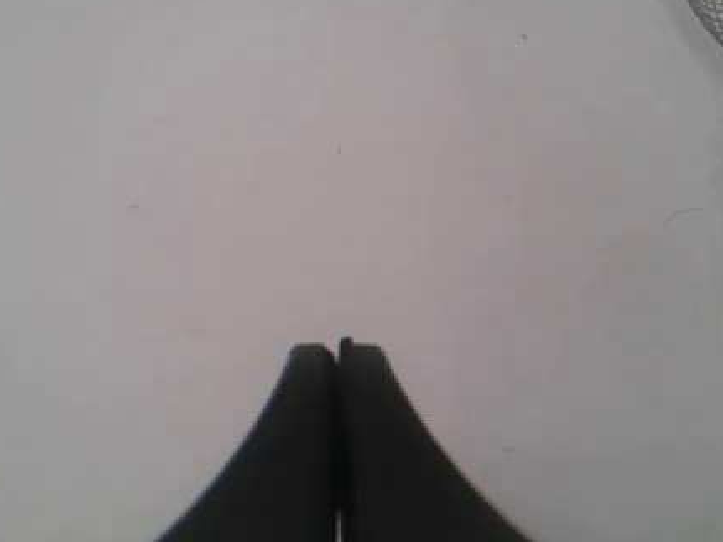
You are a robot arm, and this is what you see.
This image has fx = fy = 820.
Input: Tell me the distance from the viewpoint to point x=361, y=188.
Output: Roughly 32.9 cm.
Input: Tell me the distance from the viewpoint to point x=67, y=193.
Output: Roughly 32.7 cm.
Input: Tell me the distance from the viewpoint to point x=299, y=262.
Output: Roughly 30.3 cm.
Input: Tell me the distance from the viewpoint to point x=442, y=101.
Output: Roughly 36.7 cm.
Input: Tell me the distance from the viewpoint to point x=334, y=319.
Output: Roughly 28.6 cm.
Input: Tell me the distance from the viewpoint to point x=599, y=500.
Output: Roughly 24.7 cm.
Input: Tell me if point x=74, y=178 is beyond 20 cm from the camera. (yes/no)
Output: yes
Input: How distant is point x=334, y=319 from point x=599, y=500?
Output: About 9.8 cm.
